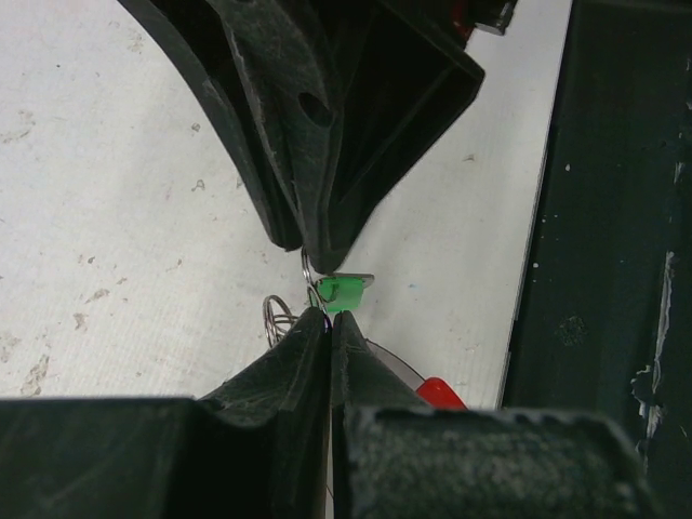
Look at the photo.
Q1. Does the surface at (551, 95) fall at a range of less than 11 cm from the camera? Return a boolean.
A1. false

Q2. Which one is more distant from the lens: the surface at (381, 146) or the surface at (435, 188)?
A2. surface at (435, 188)

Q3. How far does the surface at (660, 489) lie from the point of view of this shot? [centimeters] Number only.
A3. 20.1

